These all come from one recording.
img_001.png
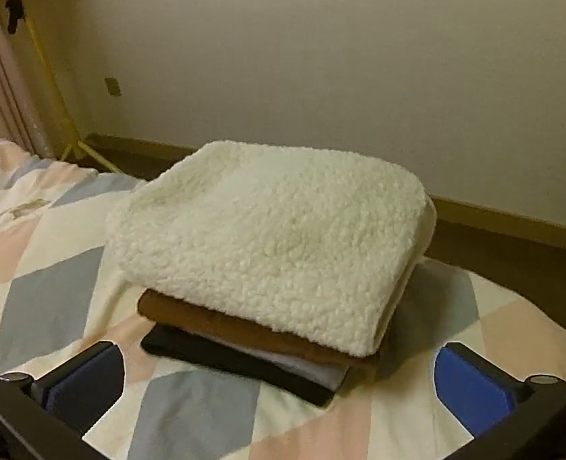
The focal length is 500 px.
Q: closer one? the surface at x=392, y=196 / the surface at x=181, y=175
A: surface at x=392, y=196
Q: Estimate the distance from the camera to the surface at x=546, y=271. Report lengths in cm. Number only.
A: 131.7
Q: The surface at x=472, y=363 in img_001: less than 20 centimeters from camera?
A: yes
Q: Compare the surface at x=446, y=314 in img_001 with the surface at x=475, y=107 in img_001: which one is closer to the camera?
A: surface at x=446, y=314 in img_001
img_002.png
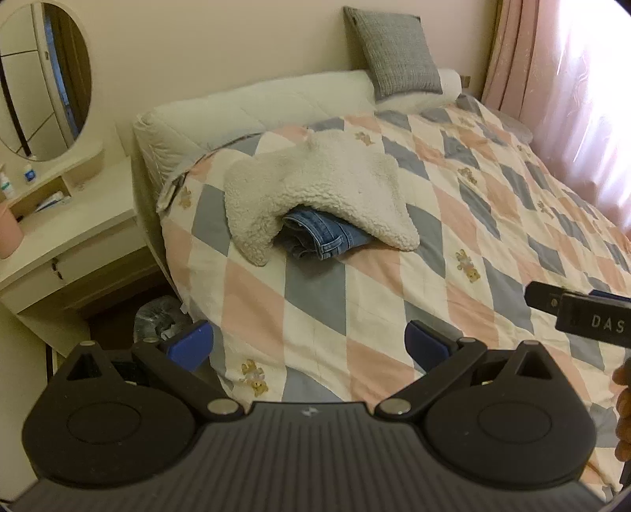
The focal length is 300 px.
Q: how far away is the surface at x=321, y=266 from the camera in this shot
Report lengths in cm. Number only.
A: 58.0
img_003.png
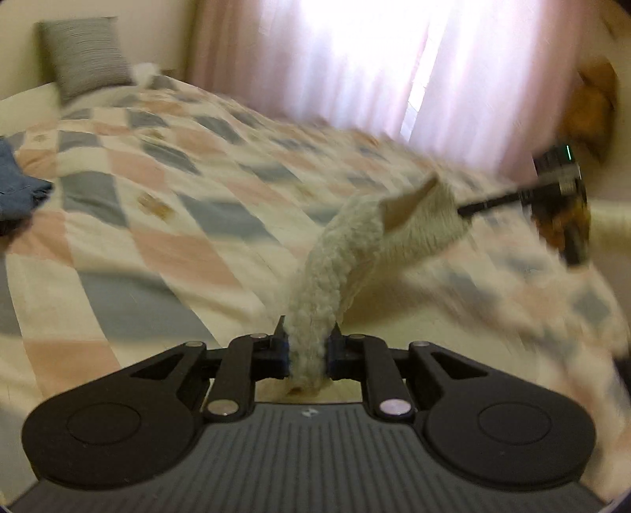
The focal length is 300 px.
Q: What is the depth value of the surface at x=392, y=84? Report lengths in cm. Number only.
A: 153.2
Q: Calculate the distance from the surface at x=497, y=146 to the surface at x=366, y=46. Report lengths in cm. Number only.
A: 108.7
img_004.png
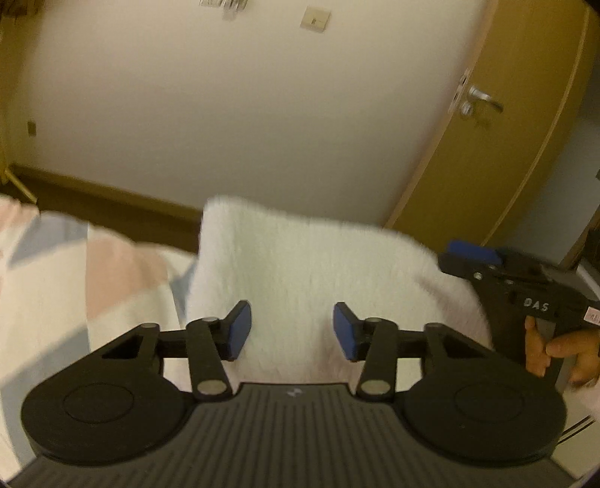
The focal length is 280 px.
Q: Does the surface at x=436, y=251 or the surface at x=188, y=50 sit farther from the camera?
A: surface at x=436, y=251
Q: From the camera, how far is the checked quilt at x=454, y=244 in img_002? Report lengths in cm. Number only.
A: 63.3
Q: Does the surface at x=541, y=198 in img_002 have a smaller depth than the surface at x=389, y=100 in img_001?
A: yes
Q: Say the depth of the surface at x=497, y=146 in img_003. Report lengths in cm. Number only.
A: 161.1
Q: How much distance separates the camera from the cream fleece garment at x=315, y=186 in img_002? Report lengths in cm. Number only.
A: 49.4
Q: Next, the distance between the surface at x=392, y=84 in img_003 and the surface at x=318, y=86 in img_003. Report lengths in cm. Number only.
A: 45.7
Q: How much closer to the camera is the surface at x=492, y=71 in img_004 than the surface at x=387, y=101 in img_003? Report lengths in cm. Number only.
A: 97.9
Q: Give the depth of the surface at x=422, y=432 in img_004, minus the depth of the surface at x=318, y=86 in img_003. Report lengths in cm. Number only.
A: -158.1
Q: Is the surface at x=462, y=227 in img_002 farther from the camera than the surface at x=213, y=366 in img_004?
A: yes
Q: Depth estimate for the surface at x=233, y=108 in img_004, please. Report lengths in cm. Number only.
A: 102.1
